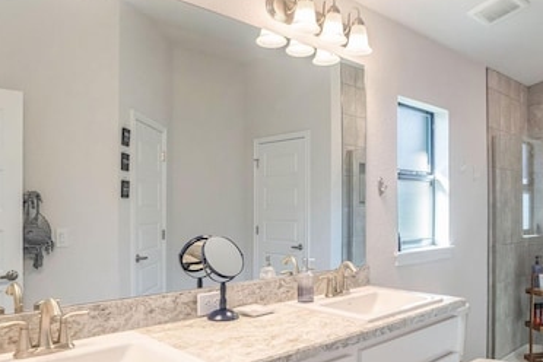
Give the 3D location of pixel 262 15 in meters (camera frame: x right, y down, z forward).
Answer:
(-0.03, -0.70, 2.03)

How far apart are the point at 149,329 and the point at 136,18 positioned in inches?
41.9

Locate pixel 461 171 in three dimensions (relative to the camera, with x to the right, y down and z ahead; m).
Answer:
(1.33, -0.07, 3.05)

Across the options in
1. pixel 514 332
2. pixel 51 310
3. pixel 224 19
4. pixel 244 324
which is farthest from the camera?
pixel 514 332

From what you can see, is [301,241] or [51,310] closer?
[51,310]

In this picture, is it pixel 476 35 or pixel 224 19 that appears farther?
pixel 476 35

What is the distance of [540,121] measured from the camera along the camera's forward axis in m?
3.80

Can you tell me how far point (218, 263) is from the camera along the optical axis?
168 centimetres

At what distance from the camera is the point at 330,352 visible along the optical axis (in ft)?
4.46

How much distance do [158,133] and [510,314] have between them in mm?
3154

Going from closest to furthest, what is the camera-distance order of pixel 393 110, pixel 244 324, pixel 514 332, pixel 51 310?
pixel 51 310, pixel 244 324, pixel 393 110, pixel 514 332

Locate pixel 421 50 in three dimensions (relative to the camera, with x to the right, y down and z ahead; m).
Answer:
(0.93, -0.80, 2.80)

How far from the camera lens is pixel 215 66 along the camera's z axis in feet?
6.17

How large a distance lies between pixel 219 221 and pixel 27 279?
2.26 ft

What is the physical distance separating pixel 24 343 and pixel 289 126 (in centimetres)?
131

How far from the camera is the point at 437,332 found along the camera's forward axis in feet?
5.89

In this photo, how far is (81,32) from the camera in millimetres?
1531

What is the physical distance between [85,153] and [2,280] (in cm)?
43

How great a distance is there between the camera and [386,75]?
2.55 metres

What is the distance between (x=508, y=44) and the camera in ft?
10.00

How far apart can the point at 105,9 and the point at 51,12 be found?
18 cm

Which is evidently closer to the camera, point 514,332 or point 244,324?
point 244,324

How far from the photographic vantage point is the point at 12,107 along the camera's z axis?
4.55 ft
